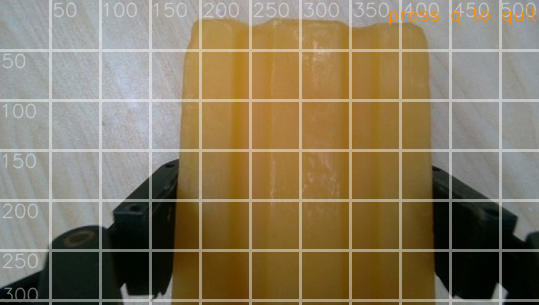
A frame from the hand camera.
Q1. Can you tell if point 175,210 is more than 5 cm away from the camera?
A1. Yep.

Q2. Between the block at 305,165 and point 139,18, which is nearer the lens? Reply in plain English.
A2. Going with the block at 305,165.

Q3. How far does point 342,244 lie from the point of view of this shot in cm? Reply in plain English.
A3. About 7.3 cm.

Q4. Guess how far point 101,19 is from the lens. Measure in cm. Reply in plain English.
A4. It's 11.2 cm away.

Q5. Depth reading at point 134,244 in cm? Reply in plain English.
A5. About 6.5 cm.

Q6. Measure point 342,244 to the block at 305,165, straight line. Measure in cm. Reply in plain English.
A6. Roughly 2.3 cm in a straight line.

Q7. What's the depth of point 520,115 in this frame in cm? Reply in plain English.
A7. Point 520,115 sits about 10.7 cm away.

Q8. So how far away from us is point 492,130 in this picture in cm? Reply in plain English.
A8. That's 10.7 cm.

